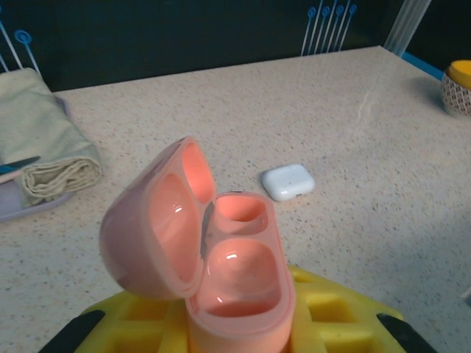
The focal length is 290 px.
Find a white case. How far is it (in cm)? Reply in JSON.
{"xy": [288, 182], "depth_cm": 33.8}
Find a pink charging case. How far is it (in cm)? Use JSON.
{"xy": [177, 240], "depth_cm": 6.1}
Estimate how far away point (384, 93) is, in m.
0.545
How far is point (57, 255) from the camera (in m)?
0.273
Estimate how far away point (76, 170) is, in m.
0.294
